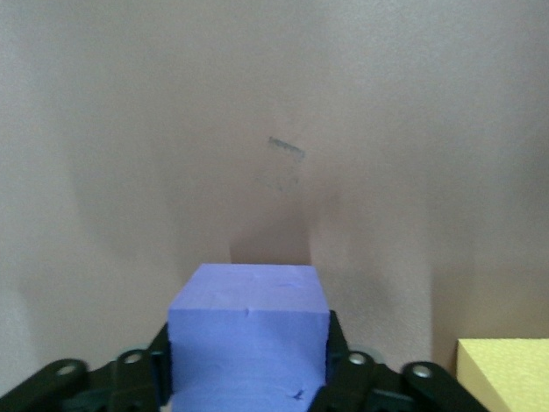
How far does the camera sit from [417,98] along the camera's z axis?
0.16m

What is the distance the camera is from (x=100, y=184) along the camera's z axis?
0.622ft

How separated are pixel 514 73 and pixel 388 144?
63mm

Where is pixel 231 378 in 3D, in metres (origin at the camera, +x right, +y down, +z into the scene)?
(-0.016, 0.064, 0.124)

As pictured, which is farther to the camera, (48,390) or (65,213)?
(65,213)

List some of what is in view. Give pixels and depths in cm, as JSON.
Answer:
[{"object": "purple block", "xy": [249, 345], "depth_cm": 12.3}]

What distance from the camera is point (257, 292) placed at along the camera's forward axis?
0.14 meters

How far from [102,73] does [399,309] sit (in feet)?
0.66

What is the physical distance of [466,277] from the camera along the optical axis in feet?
0.57

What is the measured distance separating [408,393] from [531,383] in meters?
0.09

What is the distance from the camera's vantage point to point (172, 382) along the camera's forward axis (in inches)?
4.96

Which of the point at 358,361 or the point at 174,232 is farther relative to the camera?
the point at 174,232

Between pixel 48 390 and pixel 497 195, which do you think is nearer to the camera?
pixel 48 390

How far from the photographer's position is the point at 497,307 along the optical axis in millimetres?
176

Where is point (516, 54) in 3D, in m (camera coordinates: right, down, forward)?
(0.110, -0.069, 0.154)

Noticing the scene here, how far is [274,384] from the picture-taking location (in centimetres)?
12.4

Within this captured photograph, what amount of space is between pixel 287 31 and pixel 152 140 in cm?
8.8

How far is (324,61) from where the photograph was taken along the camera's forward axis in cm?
16.4
